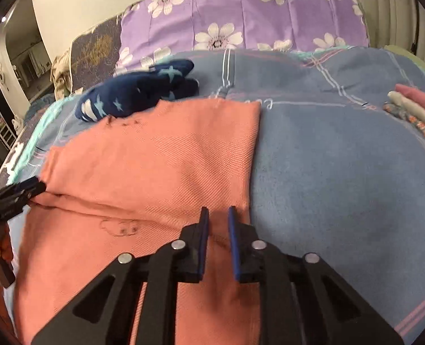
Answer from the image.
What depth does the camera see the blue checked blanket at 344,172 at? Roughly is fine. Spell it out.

one hundred nineteen millimetres

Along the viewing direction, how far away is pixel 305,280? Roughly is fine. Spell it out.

fifty-six millimetres

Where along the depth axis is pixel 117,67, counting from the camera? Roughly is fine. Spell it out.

seven hundred fifty-nine millimetres

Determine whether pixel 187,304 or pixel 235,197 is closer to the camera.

pixel 187,304

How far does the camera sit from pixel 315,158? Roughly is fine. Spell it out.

one hundred thirty-five millimetres

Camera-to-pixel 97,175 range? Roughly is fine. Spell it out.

one hundred seventy-nine millimetres

